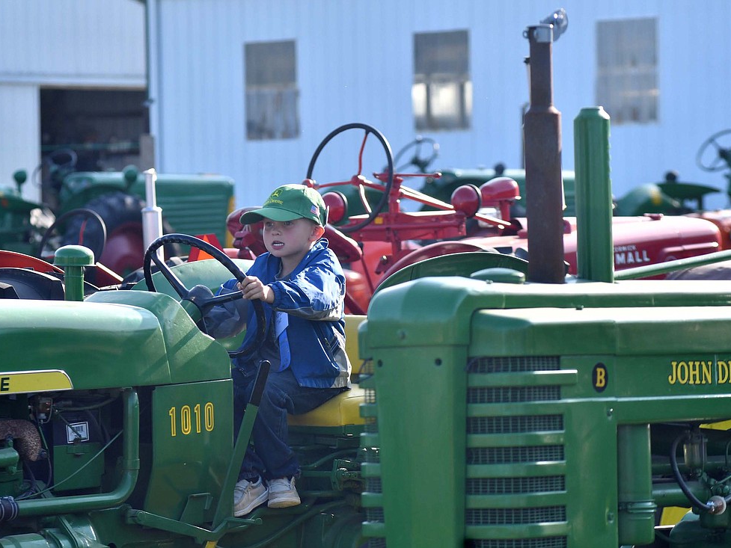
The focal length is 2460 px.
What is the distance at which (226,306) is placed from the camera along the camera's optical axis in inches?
333

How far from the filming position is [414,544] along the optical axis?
582 cm

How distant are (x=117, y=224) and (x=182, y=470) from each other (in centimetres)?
1552

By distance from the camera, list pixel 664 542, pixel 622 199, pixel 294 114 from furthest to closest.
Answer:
pixel 294 114
pixel 622 199
pixel 664 542

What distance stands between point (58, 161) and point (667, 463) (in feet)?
70.2

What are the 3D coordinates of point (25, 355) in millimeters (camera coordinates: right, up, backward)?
(-951, -228, -6888)

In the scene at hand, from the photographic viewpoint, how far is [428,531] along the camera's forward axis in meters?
5.80

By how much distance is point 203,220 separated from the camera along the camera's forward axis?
26340 mm

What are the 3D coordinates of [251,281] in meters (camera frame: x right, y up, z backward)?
(-0.35, -0.02, -7.44)

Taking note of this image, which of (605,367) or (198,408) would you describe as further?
(198,408)

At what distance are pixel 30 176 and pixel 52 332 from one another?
41.8 meters

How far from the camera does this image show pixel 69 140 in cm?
5630

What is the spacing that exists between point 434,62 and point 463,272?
98.9ft

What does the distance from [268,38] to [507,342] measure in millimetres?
32847

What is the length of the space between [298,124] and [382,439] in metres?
32.5

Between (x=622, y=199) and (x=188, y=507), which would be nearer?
(x=188, y=507)

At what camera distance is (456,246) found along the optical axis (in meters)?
12.9

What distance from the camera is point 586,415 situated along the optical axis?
5950 mm

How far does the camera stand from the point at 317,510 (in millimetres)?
8429

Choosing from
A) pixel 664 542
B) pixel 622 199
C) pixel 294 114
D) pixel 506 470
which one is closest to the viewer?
pixel 506 470

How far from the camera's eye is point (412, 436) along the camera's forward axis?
5828mm

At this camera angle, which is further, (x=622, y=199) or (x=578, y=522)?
(x=622, y=199)

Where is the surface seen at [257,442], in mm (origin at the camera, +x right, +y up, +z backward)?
(-354, -554, -8093)
